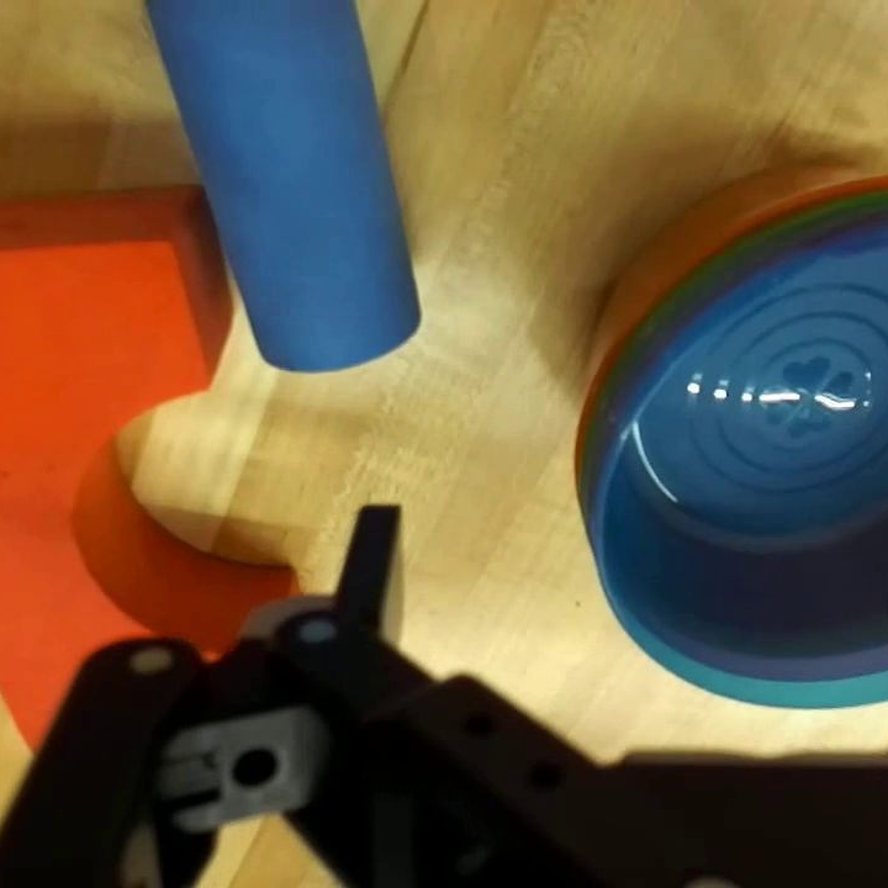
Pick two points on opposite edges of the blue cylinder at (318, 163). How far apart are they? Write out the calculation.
True span ≈ 3.7 cm
Edges: (207, 195), (385, 144)
Span in pixels = √((385 − 207)² + (195 − 144)²) = 185 px
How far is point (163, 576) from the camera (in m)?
0.253
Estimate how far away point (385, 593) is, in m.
0.126
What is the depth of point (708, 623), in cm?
21.3
